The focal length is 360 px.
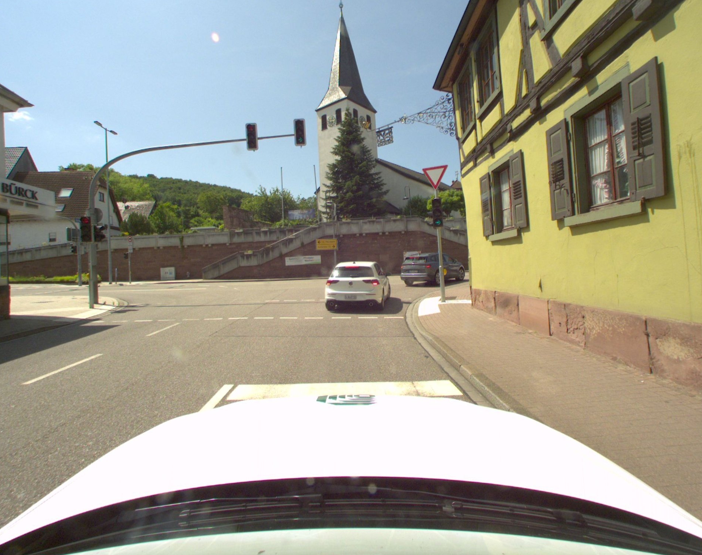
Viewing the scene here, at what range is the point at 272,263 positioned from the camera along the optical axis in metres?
35.2

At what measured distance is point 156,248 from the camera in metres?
37.1

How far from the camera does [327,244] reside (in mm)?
34402

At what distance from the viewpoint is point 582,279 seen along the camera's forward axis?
16.9 feet

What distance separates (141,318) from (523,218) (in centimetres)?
1020

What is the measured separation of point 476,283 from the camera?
9.31 meters

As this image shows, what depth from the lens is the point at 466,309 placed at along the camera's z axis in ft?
31.0

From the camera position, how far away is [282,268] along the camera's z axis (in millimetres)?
35146

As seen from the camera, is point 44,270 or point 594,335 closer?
point 594,335

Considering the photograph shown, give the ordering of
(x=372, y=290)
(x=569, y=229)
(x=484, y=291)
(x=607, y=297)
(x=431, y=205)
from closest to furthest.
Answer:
(x=607, y=297)
(x=569, y=229)
(x=484, y=291)
(x=372, y=290)
(x=431, y=205)

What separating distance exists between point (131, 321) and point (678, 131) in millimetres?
11438

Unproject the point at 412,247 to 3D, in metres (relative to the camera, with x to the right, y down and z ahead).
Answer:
(5.98, -2.96, 35.26)

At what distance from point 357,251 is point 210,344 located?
2879 centimetres

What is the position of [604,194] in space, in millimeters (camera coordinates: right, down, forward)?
(3382, -1103, 4861)

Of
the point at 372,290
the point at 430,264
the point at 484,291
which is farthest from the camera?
the point at 430,264

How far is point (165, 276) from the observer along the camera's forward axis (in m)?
37.0

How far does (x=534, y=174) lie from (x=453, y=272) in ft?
43.8

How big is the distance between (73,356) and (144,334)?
1823mm

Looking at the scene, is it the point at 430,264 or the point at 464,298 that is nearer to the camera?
the point at 464,298

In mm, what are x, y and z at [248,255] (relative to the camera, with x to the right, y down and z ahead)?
(-10056, -2169, 34881)

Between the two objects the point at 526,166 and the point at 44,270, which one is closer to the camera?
the point at 526,166

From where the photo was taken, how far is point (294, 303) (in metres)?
12.8

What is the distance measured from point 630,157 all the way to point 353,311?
25.2ft
